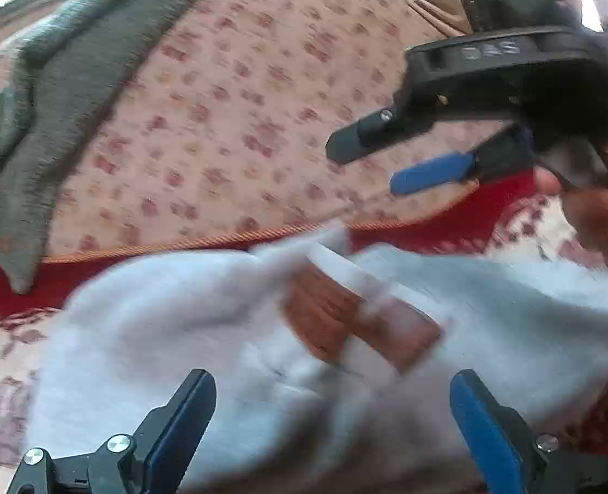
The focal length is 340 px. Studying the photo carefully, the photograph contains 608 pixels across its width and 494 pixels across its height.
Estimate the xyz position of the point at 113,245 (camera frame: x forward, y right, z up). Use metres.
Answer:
(0.455, -0.294, 0.009)

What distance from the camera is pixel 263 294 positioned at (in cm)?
19.9

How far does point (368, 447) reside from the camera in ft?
0.475

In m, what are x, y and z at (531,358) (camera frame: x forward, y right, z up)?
(0.186, 0.160, -0.076)

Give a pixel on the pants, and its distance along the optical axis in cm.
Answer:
[238,350], 18.4 cm

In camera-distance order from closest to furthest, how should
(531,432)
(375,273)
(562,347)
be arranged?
(531,432), (562,347), (375,273)

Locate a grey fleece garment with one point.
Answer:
[41, 94]

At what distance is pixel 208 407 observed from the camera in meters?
0.101

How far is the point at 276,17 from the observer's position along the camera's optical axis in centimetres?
52.0

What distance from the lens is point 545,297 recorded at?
0.726 feet

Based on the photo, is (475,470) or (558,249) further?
(558,249)

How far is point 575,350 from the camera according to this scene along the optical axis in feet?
0.584

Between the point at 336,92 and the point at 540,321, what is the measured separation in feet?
1.692

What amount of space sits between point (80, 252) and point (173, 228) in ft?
0.528

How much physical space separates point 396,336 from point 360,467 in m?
0.073

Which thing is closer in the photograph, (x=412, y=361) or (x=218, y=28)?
(x=412, y=361)

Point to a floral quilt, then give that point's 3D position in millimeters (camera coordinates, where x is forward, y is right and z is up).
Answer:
(238, 94), at (518, -115, 258)

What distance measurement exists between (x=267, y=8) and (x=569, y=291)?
0.648m

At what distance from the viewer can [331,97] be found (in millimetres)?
570

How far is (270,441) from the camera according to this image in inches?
5.35
